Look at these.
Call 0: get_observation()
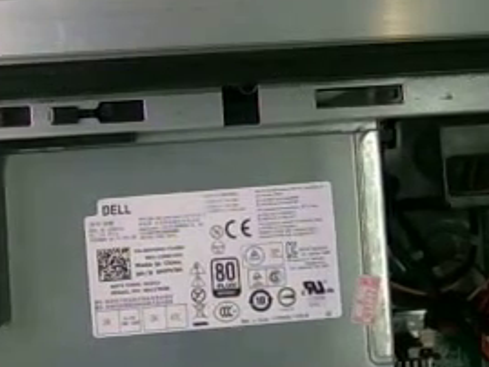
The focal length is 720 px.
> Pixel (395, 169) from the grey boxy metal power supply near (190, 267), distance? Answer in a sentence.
As the crow flies, pixel (395, 169) to the grey boxy metal power supply near (190, 267) is 19.3 cm.
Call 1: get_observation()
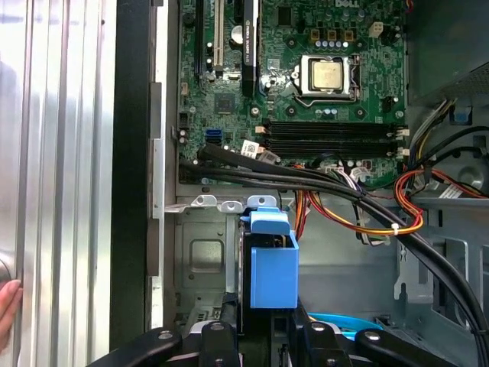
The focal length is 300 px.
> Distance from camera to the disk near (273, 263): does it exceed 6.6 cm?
Yes.
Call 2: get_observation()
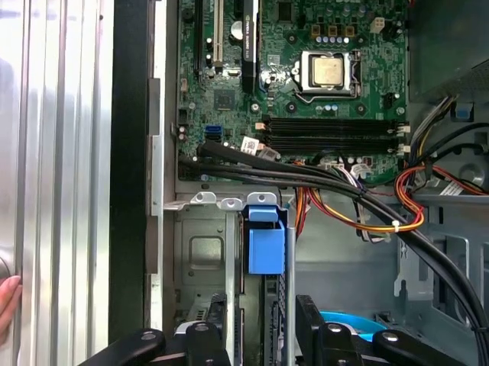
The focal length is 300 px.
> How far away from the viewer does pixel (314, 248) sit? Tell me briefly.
The camera is separated from pixel (314, 248) by 33.3 cm.
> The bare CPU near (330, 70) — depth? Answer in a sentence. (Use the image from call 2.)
The camera sees the bare CPU near (330, 70) at a depth of 31.7 cm.
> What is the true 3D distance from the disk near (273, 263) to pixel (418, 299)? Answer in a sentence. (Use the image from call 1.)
Pixel (418, 299) lies at a distance from the disk near (273, 263) of about 22.8 cm.
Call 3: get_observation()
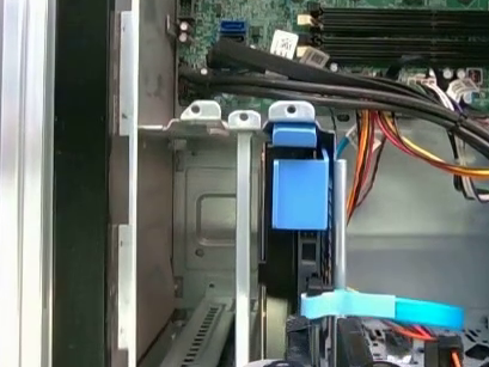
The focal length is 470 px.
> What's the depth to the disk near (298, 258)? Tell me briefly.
The disk near (298, 258) is at a depth of 18.5 cm.
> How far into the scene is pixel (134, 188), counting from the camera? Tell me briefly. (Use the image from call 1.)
In camera coordinates, pixel (134, 188) has a depth of 16.0 cm.
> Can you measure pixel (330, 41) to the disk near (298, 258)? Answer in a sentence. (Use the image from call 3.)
Measured point to point, pixel (330, 41) and the disk near (298, 258) are 17.7 cm apart.
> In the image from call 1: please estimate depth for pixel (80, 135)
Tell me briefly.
Along the camera's viewing axis, pixel (80, 135) is 33.4 cm out.
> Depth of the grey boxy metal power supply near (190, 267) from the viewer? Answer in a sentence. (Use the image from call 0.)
The estimated depth of the grey boxy metal power supply near (190, 267) from the camera is 22.1 cm.
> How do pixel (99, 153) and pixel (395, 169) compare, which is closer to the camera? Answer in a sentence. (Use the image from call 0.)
From the camera's viewpoint, the closer of pixel (99, 153) and pixel (395, 169) is pixel (99, 153).
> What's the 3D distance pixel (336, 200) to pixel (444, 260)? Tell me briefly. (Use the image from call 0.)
Pixel (336, 200) and pixel (444, 260) are 17.4 cm apart.
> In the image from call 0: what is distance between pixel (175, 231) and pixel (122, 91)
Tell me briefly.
The straight-line distance between pixel (175, 231) and pixel (122, 91) is 4.6 cm.
